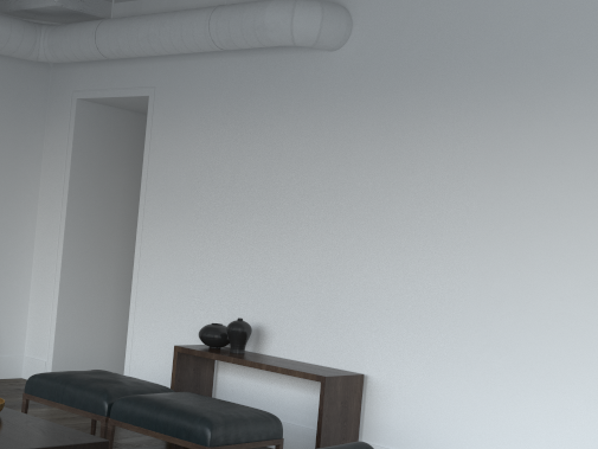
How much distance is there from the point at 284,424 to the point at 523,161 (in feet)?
7.92

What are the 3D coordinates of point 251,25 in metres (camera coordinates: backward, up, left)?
(-6.92, 1.32, 0.31)

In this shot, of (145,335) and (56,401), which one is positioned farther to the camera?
(145,335)

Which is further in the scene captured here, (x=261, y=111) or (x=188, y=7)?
(x=188, y=7)

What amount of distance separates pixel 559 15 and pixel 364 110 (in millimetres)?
1421

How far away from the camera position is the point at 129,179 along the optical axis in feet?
30.7

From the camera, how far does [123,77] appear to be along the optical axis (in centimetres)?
845

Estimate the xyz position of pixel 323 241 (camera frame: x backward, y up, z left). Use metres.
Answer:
(-6.96, -0.11, -0.16)

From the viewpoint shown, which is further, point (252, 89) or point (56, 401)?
point (252, 89)

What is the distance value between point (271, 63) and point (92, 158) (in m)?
2.36

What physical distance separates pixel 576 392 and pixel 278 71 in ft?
9.89

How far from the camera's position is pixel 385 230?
21.8 feet

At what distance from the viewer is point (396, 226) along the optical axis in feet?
21.6

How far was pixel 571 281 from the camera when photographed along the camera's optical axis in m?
5.80

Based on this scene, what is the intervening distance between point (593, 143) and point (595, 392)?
134 centimetres

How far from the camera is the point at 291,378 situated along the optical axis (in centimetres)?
706

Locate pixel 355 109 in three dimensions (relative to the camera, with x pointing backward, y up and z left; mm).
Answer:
(-6855, 749, -370)

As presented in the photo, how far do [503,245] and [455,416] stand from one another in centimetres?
105

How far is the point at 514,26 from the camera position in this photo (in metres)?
6.13

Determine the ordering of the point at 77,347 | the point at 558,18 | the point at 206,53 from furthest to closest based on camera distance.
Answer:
the point at 77,347 > the point at 206,53 > the point at 558,18

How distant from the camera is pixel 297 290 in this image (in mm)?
7080

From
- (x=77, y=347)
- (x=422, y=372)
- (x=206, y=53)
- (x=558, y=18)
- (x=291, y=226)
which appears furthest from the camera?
(x=77, y=347)

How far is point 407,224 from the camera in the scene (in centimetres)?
653
